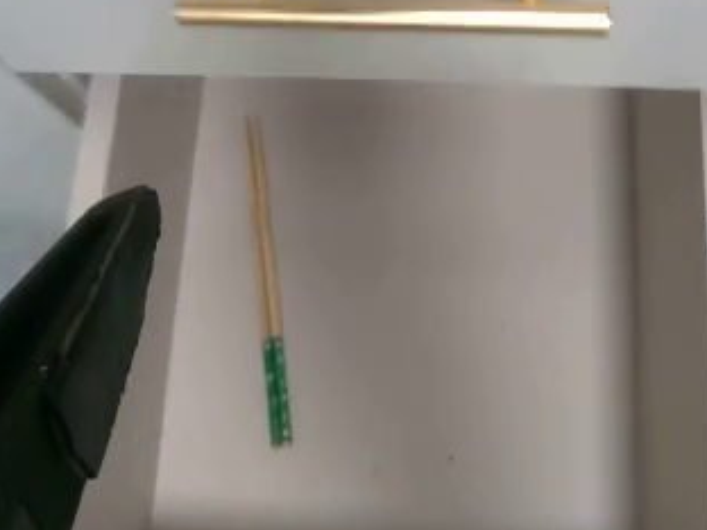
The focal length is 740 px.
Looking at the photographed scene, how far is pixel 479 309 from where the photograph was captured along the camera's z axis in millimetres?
512

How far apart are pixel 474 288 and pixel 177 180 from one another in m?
0.22

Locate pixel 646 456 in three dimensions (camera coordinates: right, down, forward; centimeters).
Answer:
(18.6, 12.1, 46.4)

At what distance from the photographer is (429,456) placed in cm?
49.6

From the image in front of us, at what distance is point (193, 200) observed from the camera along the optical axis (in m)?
0.54

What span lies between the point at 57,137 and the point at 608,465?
413 millimetres

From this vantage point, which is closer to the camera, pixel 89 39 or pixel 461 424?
pixel 89 39

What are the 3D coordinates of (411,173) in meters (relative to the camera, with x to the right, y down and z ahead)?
(0.043, -0.068, 0.539)

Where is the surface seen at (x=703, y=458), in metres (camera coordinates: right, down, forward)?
(0.180, 0.099, 0.376)

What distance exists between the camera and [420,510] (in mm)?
489

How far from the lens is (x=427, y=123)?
54.7cm

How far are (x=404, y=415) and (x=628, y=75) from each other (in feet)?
0.86

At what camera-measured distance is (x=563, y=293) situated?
50.8 centimetres

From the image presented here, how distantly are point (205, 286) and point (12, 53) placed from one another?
216 mm

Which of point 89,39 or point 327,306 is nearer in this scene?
point 89,39

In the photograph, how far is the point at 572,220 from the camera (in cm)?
51.8

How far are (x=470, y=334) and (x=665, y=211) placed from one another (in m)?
0.15

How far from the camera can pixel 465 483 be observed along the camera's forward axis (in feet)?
1.61

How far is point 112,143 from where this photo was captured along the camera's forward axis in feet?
1.35

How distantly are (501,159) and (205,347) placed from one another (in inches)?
9.87
